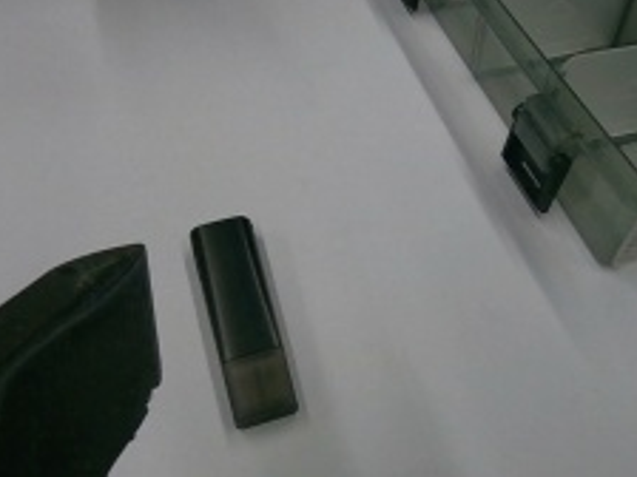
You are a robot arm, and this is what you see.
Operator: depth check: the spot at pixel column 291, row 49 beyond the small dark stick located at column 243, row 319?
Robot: Yes
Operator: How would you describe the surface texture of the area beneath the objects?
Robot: The surface appears smooth and plain.
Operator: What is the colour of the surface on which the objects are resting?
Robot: The surface is white, appearing light grey in the dim light.
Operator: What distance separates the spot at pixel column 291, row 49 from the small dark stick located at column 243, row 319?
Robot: 128 mm
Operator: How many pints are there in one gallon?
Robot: Eight pints
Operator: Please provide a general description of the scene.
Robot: A small, dark, rectangular stick with rounded edges and a translucent end lies on a pale surface. A dark, angular object, probably part of the gripper, enters from the left edge. Part of a see-through plastic container with a latch is visible at the upper right.
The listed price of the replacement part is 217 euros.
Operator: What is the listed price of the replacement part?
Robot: 217 euros
